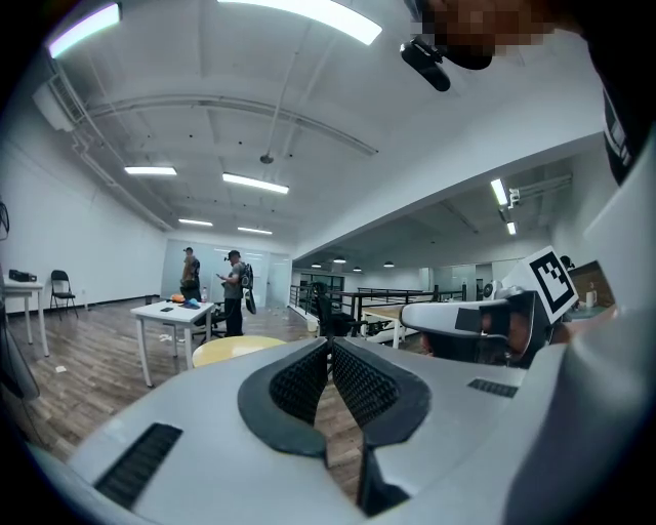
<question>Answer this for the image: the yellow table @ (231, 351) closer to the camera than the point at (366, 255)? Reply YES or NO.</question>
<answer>YES.</answer>
